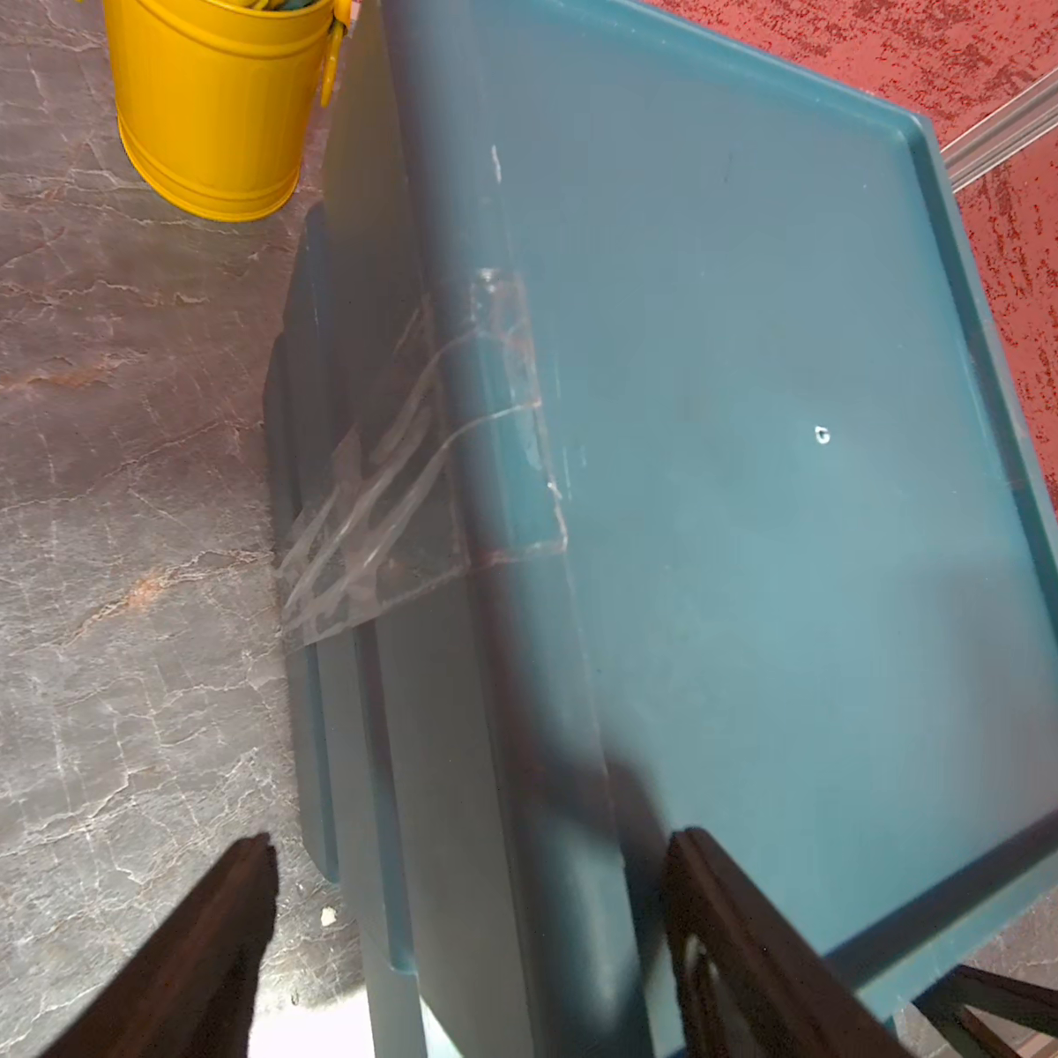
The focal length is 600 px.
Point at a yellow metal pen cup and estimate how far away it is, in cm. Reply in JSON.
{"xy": [213, 68], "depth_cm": 24.3}
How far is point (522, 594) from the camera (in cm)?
9.3
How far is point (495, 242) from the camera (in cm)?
10.5
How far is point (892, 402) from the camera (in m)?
0.155
